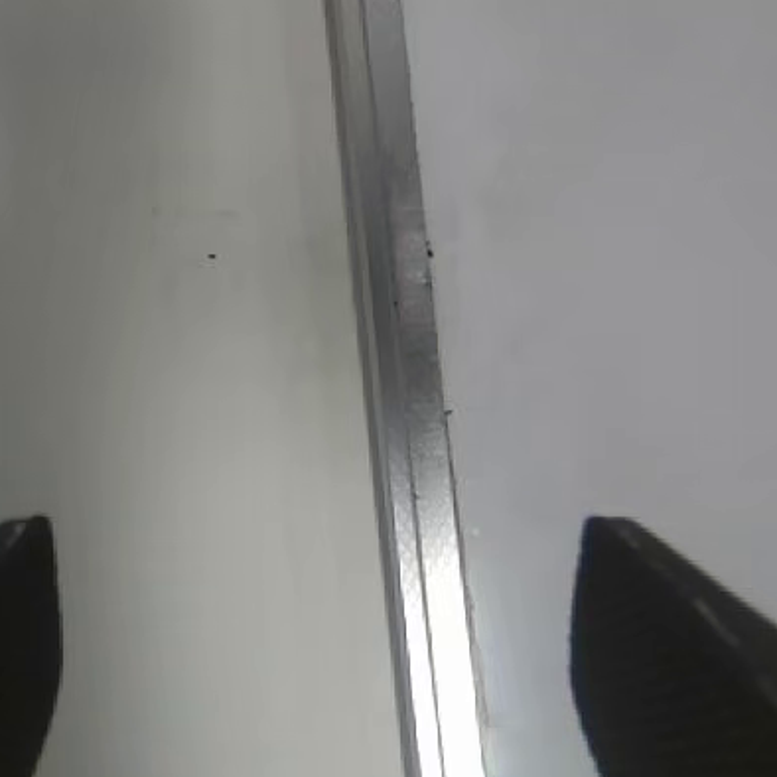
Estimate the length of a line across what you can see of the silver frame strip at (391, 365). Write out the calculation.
Physical size ≈ 1.9 cm
Endpoints: (365, 368), (438, 361)
Size in the image = √((438 - 365)² + (368 - 361)²) = 73 px
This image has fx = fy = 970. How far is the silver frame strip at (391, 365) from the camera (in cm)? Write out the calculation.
Depth = focal length · physical size / size in the image = 970 · 1.9 / 73 = 25.2 cm
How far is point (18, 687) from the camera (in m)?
0.106
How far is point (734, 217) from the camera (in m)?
0.257
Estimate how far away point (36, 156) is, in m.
0.262
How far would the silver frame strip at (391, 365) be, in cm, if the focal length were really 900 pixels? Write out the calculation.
Depth = focal length · physical size / size in the image = 900 · 1.9 / 73 = 23.4 cm
